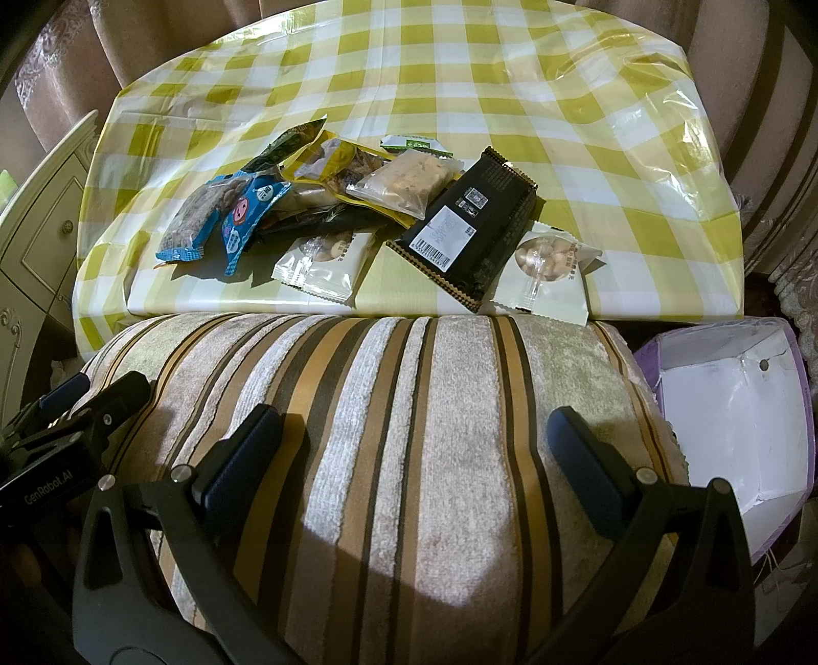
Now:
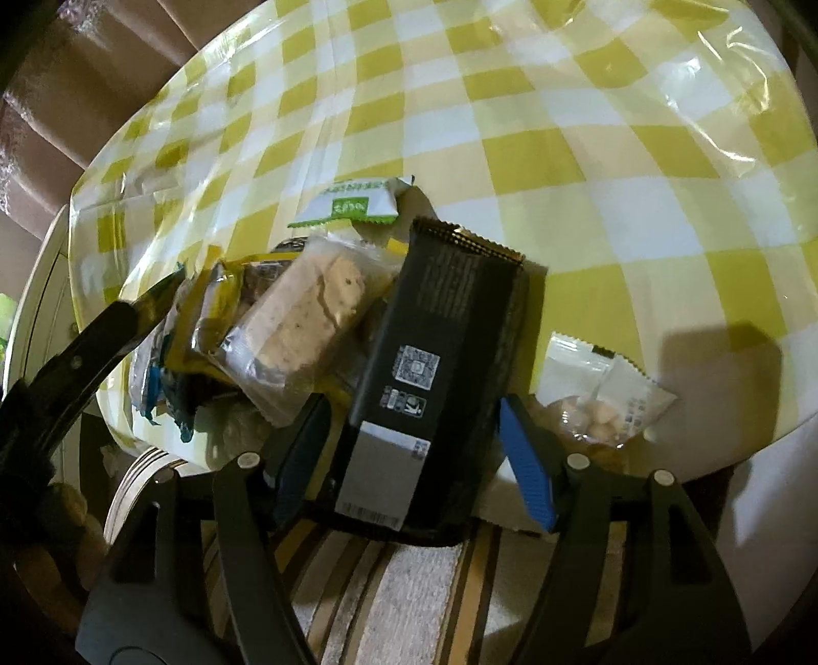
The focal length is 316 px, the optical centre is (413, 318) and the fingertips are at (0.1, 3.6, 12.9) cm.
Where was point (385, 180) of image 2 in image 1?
[434, 139]
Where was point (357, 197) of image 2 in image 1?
[422, 141]
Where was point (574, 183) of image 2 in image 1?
[544, 163]
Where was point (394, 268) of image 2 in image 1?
[462, 169]
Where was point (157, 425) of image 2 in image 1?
[178, 278]
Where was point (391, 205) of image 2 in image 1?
[444, 149]
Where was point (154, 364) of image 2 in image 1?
[217, 209]
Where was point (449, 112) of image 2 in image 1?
[468, 115]
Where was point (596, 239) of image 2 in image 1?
[555, 187]
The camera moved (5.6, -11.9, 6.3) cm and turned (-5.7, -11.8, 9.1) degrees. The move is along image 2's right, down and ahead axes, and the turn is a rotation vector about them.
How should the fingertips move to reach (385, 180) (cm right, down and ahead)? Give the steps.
Same point in image 1: (434, 139)
Lens distortion: too large to triangulate
Depth by eye ≈ 16.7 cm
Right of the camera ≈ -1.6 cm
Down from the camera ≈ -7.8 cm
From the fingertips = (right, down, depth) - fingertips = (-1.6, -7.8, 16.7) - (0.1, 3.6, 12.9) = (-1.7, -11.4, 3.8) cm
Would closing now pinch that exact spot? no
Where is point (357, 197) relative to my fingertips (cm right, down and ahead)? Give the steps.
Same point in image 1: (422, 141)
Lens distortion: too large to triangulate
Depth by eye ≈ 16.3 cm
Right of the camera ≈ -3.1 cm
Down from the camera ≈ -6.7 cm
From the fingertips = (right, down, depth) - fingertips = (-3.1, -6.7, 16.3) - (0.1, 3.6, 12.9) = (-3.2, -10.3, 3.4) cm
Would closing now pinch that exact spot? no
